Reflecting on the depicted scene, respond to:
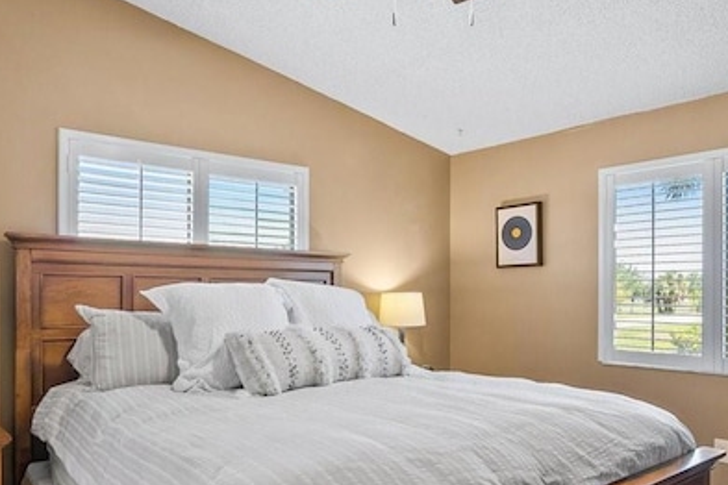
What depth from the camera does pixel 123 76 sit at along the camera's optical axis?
10.7ft

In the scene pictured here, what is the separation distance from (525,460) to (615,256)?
2544 mm

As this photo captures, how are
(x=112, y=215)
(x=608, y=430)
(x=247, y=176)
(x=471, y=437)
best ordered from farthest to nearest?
(x=247, y=176) > (x=112, y=215) > (x=608, y=430) > (x=471, y=437)

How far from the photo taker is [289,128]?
398 cm

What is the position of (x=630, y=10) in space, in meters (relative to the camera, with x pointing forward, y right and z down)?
(2.97, 1.17, -1.03)

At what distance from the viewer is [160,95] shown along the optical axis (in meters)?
3.40

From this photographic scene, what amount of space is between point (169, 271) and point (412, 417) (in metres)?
1.79

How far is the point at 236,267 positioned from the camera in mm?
3485

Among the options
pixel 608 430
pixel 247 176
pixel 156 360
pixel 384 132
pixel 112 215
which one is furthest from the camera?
pixel 384 132

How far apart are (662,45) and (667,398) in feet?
6.47

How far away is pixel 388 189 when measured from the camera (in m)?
4.55

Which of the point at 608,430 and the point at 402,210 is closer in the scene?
the point at 608,430

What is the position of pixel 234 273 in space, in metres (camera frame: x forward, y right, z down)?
(3.48, -0.76, 0.18)

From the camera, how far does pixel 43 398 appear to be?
104 inches

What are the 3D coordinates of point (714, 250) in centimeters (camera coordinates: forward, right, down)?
(360, 190, 6)

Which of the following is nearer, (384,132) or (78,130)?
(78,130)

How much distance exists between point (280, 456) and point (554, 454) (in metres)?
0.90

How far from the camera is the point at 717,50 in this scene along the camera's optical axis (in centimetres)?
323

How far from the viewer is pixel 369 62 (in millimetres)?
3709

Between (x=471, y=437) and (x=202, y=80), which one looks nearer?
(x=471, y=437)

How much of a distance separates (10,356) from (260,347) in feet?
4.27

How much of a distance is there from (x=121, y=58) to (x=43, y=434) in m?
2.00

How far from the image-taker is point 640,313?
3.90m
